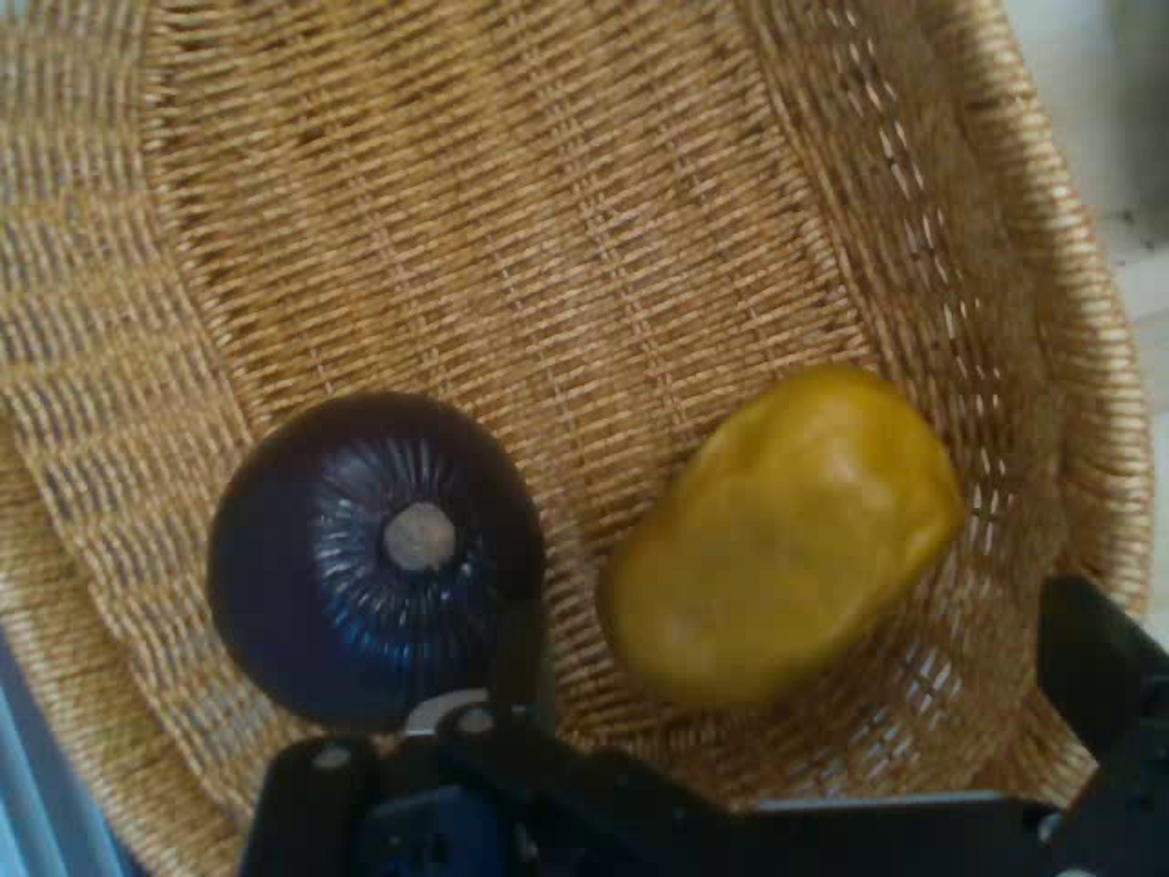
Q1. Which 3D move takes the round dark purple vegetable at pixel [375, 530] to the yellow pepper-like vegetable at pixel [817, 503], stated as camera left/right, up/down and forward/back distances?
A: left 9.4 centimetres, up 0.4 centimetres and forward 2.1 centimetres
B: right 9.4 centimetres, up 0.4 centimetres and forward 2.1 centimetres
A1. B

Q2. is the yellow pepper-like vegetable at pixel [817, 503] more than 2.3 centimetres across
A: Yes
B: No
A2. A

